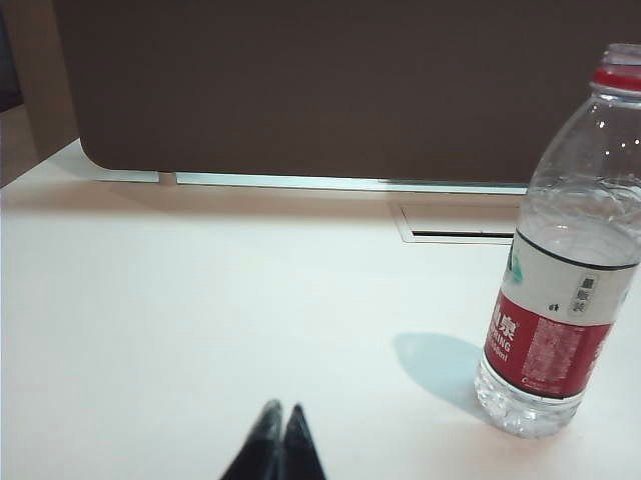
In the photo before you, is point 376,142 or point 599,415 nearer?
point 599,415

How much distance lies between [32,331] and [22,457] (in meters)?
0.123

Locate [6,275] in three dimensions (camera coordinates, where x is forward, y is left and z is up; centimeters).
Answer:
(42.0, 29.7, -3.2)

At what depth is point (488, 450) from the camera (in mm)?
280

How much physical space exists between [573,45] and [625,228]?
432 millimetres

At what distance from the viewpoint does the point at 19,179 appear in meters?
0.624

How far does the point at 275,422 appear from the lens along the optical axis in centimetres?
29.0

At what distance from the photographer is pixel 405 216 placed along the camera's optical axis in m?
0.582

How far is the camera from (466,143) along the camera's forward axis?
61.5 cm

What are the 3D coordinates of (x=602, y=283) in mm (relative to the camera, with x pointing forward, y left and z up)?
(231, -138, -21)

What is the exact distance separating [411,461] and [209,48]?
1.594 feet

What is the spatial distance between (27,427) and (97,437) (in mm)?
45

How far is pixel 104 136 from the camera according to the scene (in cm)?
59.3

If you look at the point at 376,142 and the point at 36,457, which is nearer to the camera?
the point at 36,457

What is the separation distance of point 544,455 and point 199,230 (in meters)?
0.395

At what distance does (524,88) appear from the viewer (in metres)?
0.577

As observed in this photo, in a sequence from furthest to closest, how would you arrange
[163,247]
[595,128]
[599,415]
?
[163,247] → [599,415] → [595,128]

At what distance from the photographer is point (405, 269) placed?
0.465 m

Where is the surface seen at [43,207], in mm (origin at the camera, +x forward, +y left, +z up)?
(551, 344, 41)

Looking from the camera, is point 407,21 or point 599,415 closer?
point 599,415

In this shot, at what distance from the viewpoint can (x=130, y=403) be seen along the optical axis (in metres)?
0.298

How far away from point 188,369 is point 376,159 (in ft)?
1.297

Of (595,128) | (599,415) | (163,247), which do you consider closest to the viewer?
(595,128)
